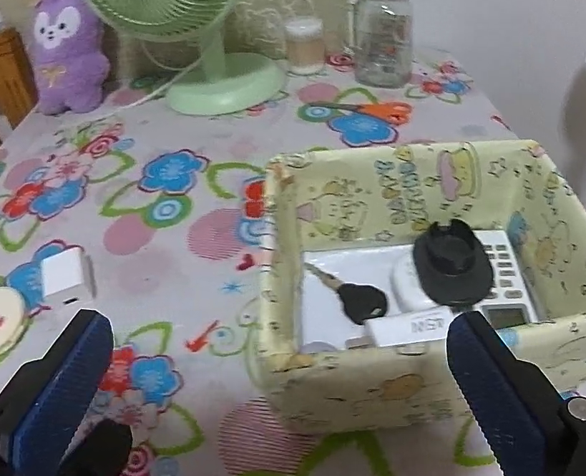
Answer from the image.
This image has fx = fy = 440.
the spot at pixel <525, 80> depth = 27.0 inches
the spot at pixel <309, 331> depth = 11.6 inches
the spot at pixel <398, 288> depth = 11.7 inches
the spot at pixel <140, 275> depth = 13.9 inches
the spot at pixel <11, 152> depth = 21.1 inches
